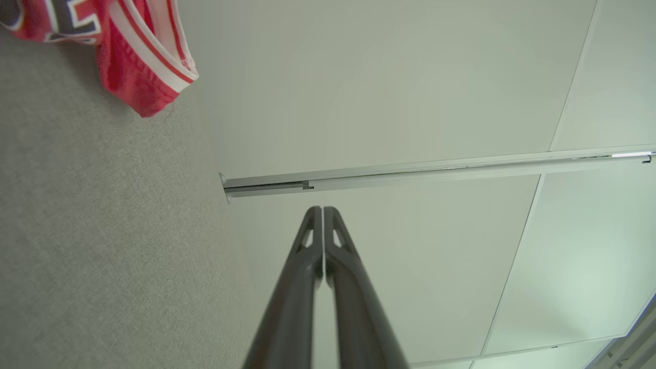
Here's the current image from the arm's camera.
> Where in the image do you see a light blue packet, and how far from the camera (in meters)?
Can't see any light blue packet
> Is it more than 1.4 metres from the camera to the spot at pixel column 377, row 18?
No
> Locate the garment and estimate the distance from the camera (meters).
column 138, row 57, 0.15 metres
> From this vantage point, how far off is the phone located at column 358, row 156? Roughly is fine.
No phone visible
